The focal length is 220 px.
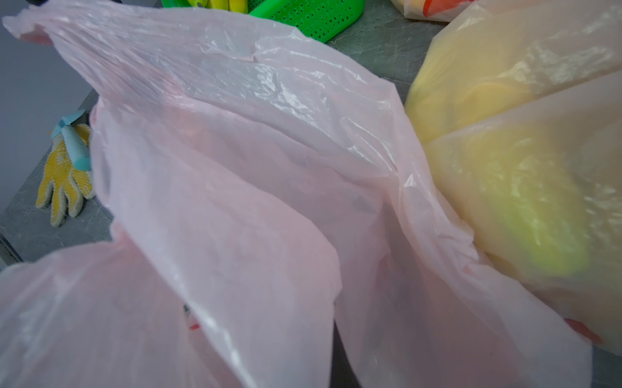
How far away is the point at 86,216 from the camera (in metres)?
0.339

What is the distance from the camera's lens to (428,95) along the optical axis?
0.137 m

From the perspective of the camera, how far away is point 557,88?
9.6cm

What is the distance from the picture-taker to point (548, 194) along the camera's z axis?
9.0cm

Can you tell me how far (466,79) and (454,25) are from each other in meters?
0.051

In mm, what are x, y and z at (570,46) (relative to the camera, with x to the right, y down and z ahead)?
(114, -58, 95)

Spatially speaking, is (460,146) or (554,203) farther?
(460,146)

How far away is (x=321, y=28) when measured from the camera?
10.94 inches

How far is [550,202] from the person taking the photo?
0.089m

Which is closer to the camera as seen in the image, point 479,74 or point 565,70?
point 565,70

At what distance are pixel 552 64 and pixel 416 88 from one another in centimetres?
6.0

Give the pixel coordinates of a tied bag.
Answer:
[504, 161]

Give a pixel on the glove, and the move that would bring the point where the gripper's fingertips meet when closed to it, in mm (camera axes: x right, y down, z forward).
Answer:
(64, 175), offset (-428, -72, 279)

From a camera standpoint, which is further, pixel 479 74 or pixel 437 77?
pixel 437 77

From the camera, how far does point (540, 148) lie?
0.094 metres

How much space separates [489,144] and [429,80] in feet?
0.192

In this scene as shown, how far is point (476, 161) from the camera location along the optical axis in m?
0.108

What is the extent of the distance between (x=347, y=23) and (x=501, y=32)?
0.225m

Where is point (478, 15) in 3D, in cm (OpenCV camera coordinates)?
(10.4, -10.2, 13.6)
